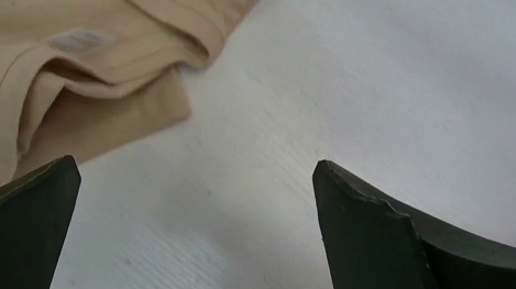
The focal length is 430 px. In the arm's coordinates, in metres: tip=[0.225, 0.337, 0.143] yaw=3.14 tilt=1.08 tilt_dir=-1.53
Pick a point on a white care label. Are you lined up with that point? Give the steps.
White care label: at (81, 40)
Going straight down, the gripper lands at: (218, 186)
Gap right in the image ≈ -0.075 m
Gap up in the image ≈ 0.080 m
Image right, in the arm's axes = (cos(yaw), sin(yaw)) = (cos(3.14), sin(3.14)) = (-1.000, 0.002)
Image up, in the arm's axes = (-sin(yaw), cos(yaw)) = (-0.002, -1.000)
Move = gap right · image right + gap up · image up = -0.075 · (-1.000, 0.002) + 0.080 · (-0.002, -1.000) = (0.075, -0.080) m
Target = tip + move = (0.225, 0.337) + (0.075, -0.080) = (0.300, 0.257) m
Length of the move = √(0.075² + (-0.080)²) = 0.110 m
Lined up (within 0.02 m)? 0.110 ≥ 0.02, so no
